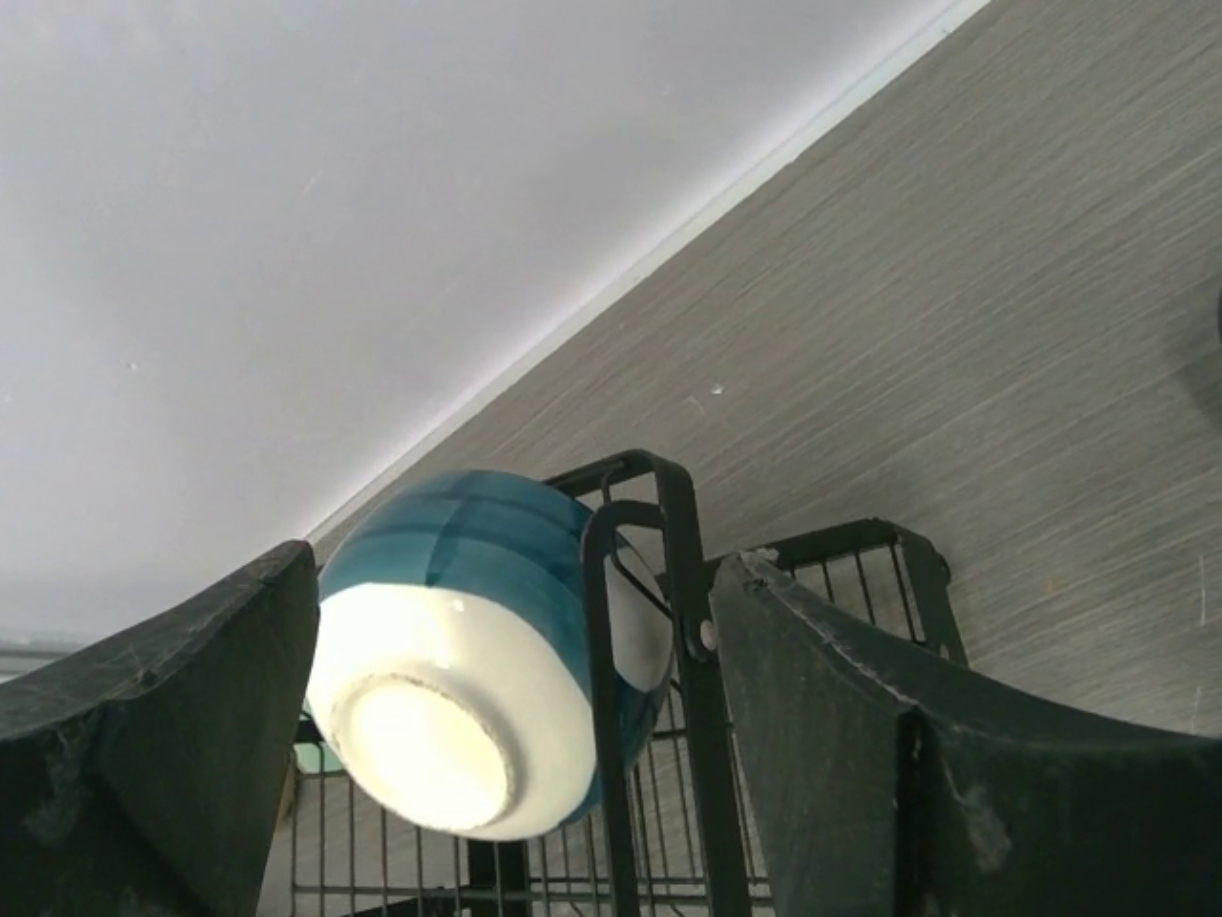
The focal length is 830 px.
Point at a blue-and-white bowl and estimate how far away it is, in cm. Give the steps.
Location: (453, 663)
Opposite edges: (444, 477), (456, 834)
Apparent span = sqrt((456 - 444)**2 + (834 - 477)**2) = 357 px
True span ~ 9.8 cm
Distance = focal length * true span / apparent span = 830 * 9.8 / 357 = 22.8 cm
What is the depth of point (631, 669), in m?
0.222
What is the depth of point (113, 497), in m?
0.685
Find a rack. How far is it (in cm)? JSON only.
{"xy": [661, 854], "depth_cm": 45.6}
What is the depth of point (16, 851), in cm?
6.1
